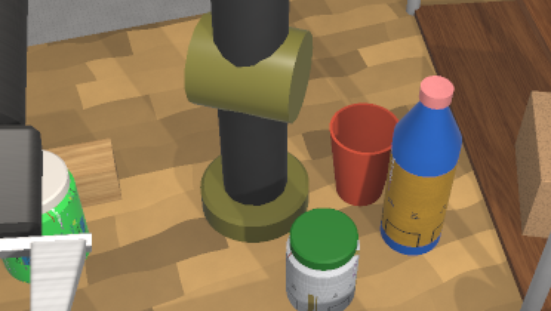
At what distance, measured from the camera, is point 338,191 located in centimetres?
87.0

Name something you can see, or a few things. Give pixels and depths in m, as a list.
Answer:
- jar (322, 262): 0.707 m
- bottle (421, 171): 0.724 m

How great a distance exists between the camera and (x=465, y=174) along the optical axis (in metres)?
0.895

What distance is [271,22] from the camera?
0.659 meters

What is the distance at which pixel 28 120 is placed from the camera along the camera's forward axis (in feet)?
3.146

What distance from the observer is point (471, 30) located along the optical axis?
105.6cm

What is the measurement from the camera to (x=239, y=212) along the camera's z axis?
82.0 centimetres

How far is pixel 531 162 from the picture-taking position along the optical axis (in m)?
0.812

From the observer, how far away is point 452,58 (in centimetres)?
101.6

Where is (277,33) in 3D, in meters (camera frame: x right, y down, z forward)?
(0.002, -0.103, 0.672)
